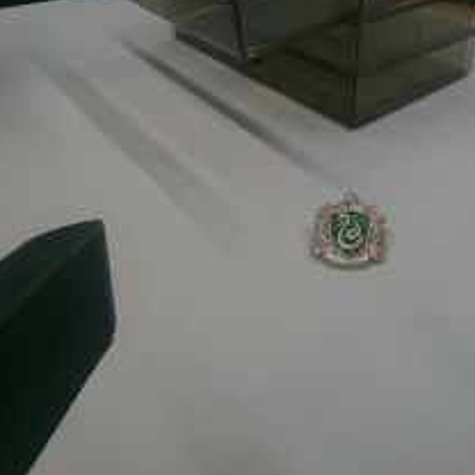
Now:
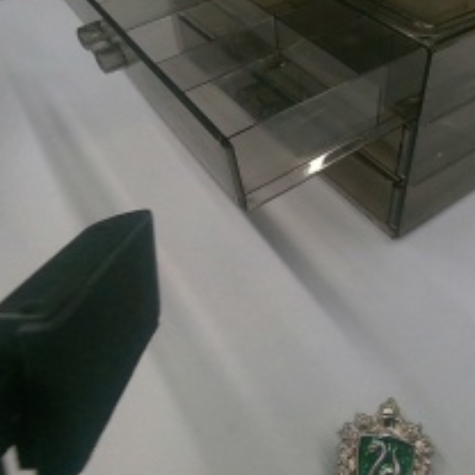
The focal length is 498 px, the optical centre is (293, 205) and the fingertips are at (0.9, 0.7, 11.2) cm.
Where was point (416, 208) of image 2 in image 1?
[365, 108]
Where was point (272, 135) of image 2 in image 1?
[262, 7]
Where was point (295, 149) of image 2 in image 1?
[277, 26]
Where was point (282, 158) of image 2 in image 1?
[268, 29]
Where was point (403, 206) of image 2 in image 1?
[355, 96]
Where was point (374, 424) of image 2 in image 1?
[340, 205]
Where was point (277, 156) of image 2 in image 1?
[265, 26]
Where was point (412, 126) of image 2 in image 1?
[356, 24]
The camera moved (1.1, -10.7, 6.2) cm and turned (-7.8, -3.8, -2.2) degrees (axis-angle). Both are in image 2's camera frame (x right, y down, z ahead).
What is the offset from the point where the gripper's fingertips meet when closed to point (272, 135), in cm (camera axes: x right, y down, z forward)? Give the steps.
In image 1: (262, 7)
Lens distortion: small
Corrected for the turn = (262, 7) rotated by (7.8, 3.8, 2.2) degrees = (304, -77)
Parallax in y = -77 - 135 = -212 px
Pixels from centre = -77 - 205 = -282 px
Depth = (focal length × move down - pixels from centre × move ahead) / parallax = (498 × (-10.7) - (-282) × 6.2) / (-212) = (-5328.6 - (-1748.4)) / (-212) = -3580.2 / (-212) = 16.9 cm
Right of the camera = (x - centre x) × depth / focal length = (272 - 293) × 16.9 / 498 = -0.7 cm
Down from the camera = (y - centre y) × depth / focal length = (135 - 205) × 16.9 / 498 = -2.4 cm
Offset = (right, down, depth) - fingertips = (-0.7, -2.4, 16.9) - (0.9, 0.7, 11.2) = (-1.6, -3.1, 5.7) cm
Between the fingers? no
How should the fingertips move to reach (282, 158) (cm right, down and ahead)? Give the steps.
In image 1: (268, 29)
Lens distortion: small
Corrected for the turn = (268, 29) rotated by (7.8, 3.8, 2.2) degrees = (309, -52)
Parallax in y = -52 - 158 = -210 px
Pixels from centre = -52 - 205 = -257 px
Depth = (focal length × move down - pixels from centre × move ahead) / parallax = (498 × (-10.7) - (-257) × 6.2) / (-210) = (-5328.6 - (-1593.4)) / (-210) = -3735.2 / (-210) = 17.8 cm
Right of the camera = (x - centre x) × depth / focal length = (282 - 293) × 17.8 / 498 = -0.4 cm
Down from the camera = (y - centre y) × depth / focal length = (158 - 205) × 17.8 / 498 = -1.7 cm
Offset = (right, down, depth) - fingertips = (-0.4, -1.7, 17.8) - (0.9, 0.7, 11.2) = (-1.3, -2.4, 6.6) cm
Between the fingers? no
